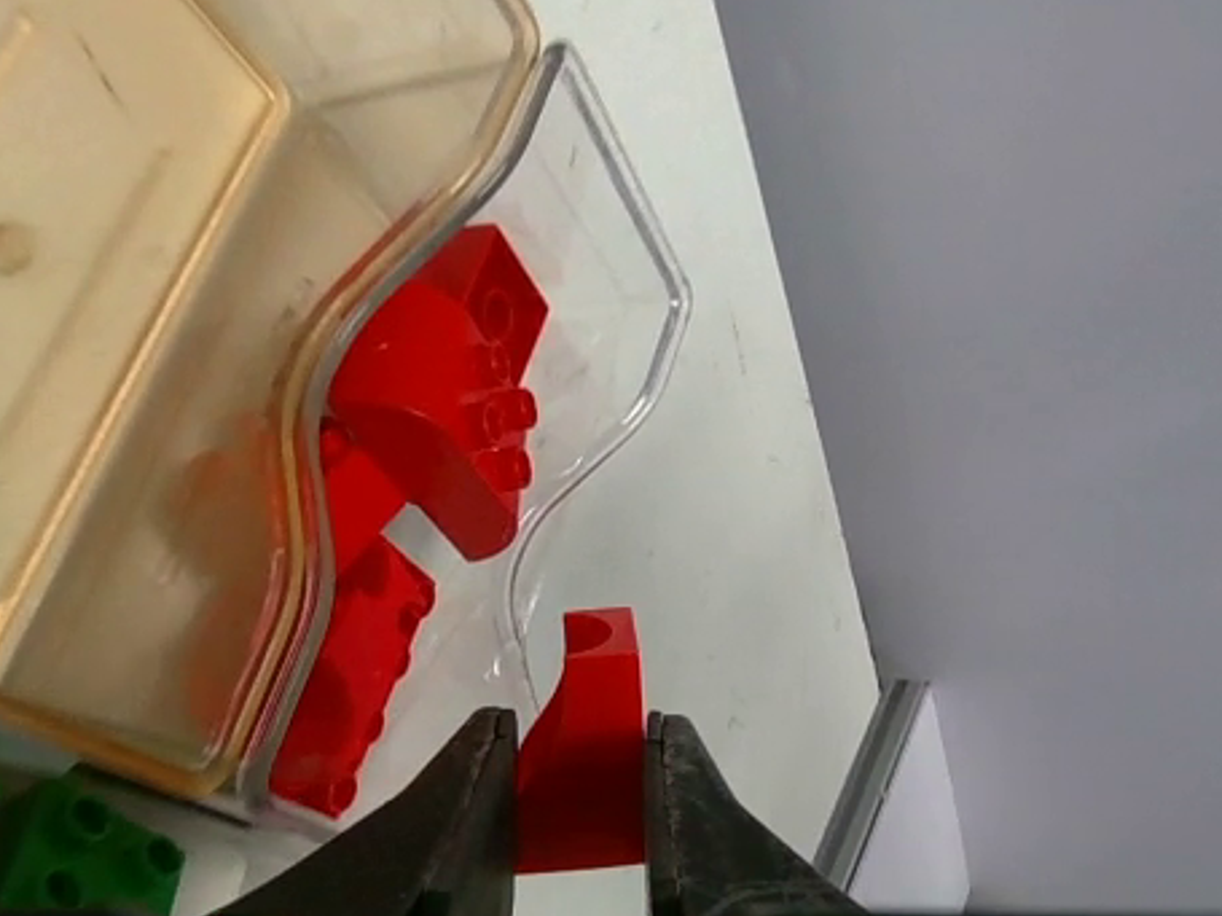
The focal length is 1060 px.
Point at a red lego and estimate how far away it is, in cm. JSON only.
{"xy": [594, 675], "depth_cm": 13.7}
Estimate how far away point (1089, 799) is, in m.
0.701
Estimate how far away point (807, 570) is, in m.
0.515
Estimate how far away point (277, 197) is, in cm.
23.4
